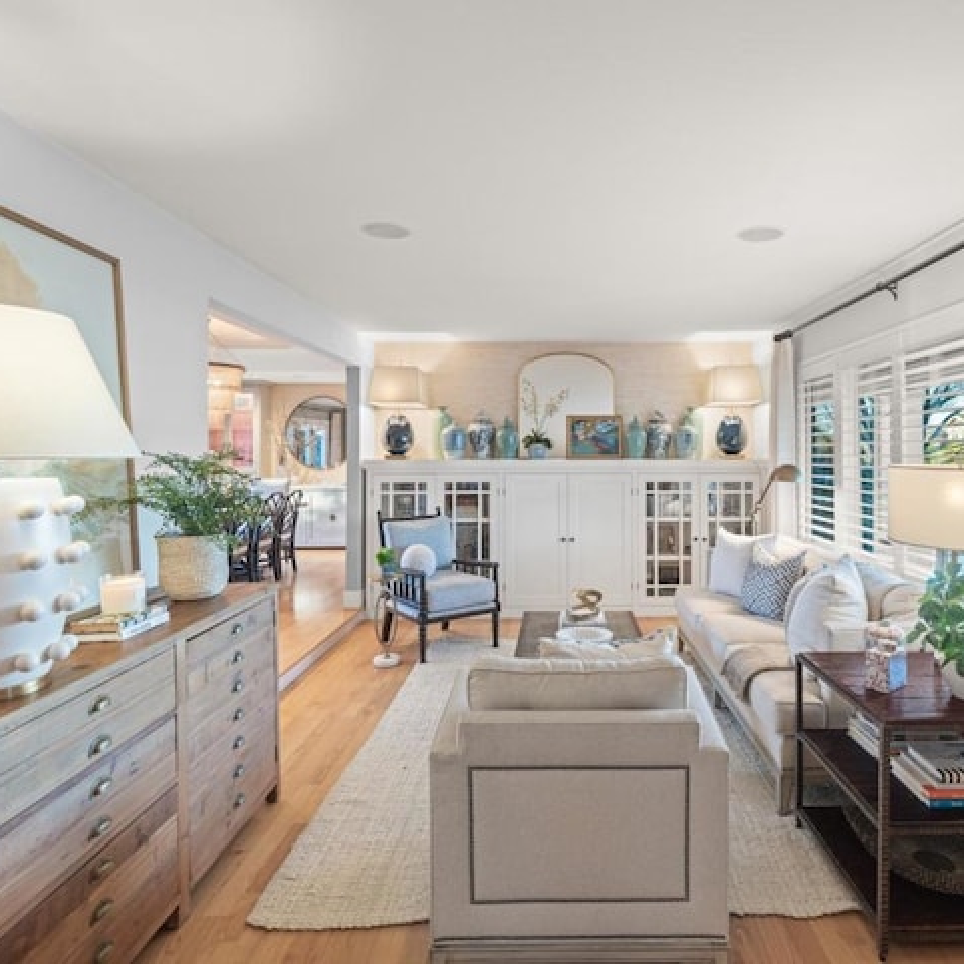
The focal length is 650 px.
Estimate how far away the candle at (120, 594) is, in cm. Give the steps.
Edges: (99, 594), (146, 594)
Actual size ≈ 14.6 cm
Size in pixels = 146 − 99 = 47 px
Distance from the camera = focal length × actual size ÷ size in pixels = 650 × 14.6 ÷ 47 = 201.9 cm
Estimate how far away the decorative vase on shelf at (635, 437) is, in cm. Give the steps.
Edges: (635, 415), (635, 458)
Actual size ≈ 39.1 cm
Size in pixels = 458 − 415 = 43 px
Distance from the camera = focal length × actual size ÷ size in pixels = 650 × 39.1 ÷ 43 = 591.0 cm
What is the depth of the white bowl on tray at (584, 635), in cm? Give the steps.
Edges: (556, 634), (613, 634)
Actual size ≈ 28.9 cm
Size in pixels = 613 − 556 = 57 px
Distance from the camera = focal length × actual size ÷ size in pixels = 650 × 28.9 ÷ 57 = 329.6 cm
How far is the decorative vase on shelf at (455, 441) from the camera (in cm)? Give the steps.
Edges: (453, 418), (453, 459)
Actual size ≈ 37.0 cm
Size in pixels = 459 − 418 = 41 px
Distance from the camera = focal length × actual size ÷ size in pixels = 650 × 37.0 ÷ 41 = 586.6 cm
